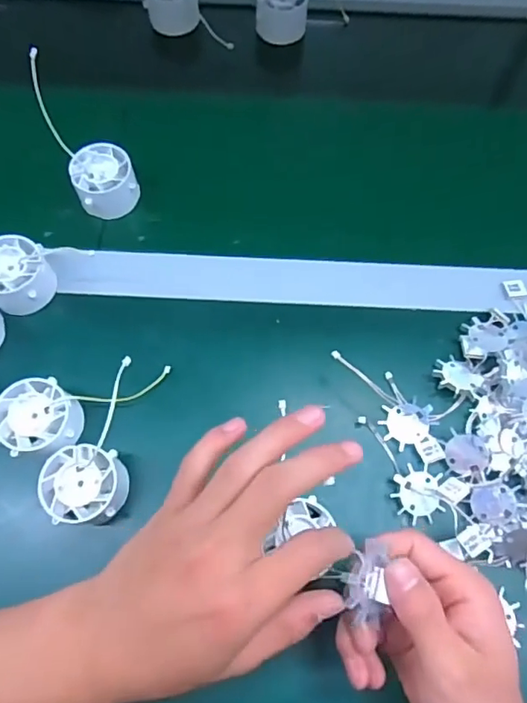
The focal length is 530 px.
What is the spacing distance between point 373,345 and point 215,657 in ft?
0.84

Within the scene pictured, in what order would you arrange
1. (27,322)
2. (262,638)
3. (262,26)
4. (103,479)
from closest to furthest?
(262,638)
(103,479)
(27,322)
(262,26)

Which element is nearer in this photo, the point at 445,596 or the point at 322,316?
the point at 445,596

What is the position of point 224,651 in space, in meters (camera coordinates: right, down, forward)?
(-0.017, 0.128, 0.227)

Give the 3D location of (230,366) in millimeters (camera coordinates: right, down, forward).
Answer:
(-25, 12, 410)

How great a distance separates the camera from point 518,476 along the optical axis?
0.36 metres

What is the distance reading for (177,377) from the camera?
40.0 cm

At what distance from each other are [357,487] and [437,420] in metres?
0.08

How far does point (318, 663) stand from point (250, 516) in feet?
0.52

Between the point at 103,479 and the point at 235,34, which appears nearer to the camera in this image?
the point at 103,479

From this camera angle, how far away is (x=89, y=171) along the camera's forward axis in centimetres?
43.5

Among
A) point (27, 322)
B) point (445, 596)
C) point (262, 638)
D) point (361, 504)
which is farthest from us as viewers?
point (27, 322)

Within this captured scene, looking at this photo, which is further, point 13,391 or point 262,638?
point 13,391

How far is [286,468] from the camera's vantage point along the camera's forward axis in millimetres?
247

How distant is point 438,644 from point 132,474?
222mm

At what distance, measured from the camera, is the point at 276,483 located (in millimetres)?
244

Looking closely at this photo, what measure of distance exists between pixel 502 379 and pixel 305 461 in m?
0.20

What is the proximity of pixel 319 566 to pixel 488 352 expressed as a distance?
0.23 meters

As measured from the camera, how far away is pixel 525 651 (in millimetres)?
342

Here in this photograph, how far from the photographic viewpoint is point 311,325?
41.9 centimetres

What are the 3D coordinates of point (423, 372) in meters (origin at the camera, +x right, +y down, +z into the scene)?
(0.121, 0.016, 0.403)

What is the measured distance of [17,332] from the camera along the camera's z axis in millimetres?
410

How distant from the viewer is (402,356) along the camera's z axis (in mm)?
411
